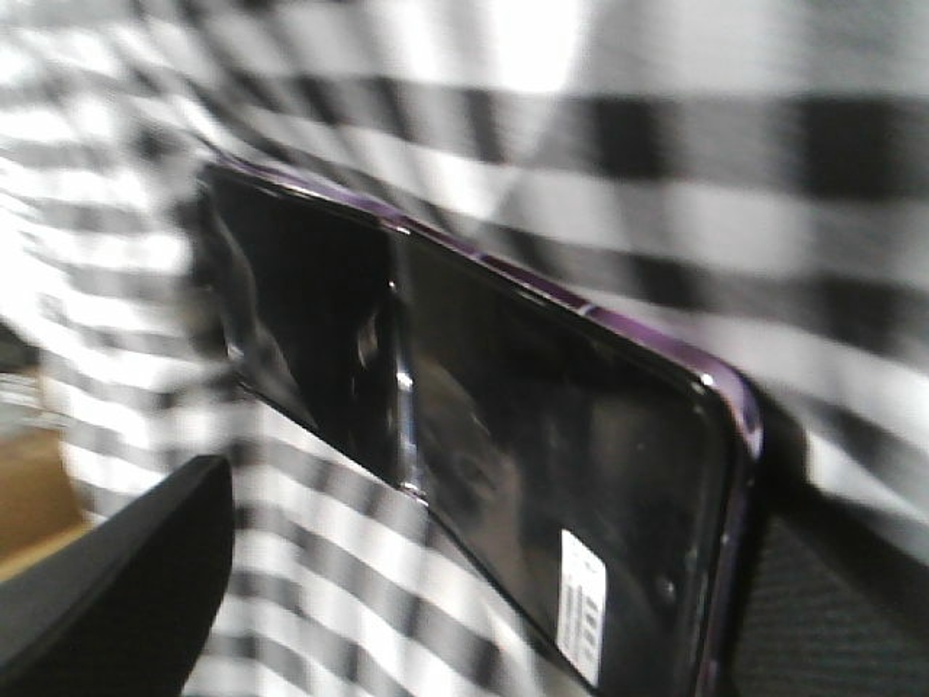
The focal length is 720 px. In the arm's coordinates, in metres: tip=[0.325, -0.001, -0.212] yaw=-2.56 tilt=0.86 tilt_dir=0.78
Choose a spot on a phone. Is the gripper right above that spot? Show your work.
Phone: pixel (479, 437)
Going straight down, the gripper lands at: (500, 485)
Gap right in the image ≈ -0.005 m
Gap up in the image ≈ 0.007 m
Image right, in the arm's axes = (cos(yaw), sin(yaw)) = (cos(-2.56), sin(-2.56)) = (-0.836, -0.549)
Image up, in the arm's axes = (-sin(yaw), cos(yaw)) = (0.549, -0.836)
Move = gap right · image right + gap up · image up = -0.005 · (-0.836, -0.549) + 0.007 · (0.549, -0.836) = (0.008, -0.003) m
Target = tip + move = (0.325, -0.001) + (0.008, -0.003) = (0.333, -0.004) m
Distance to move = √(0.008² + (-0.003)²) = 0.009 m
Lined up (within 0.02 m)? 0.009 < 0.02, so yes
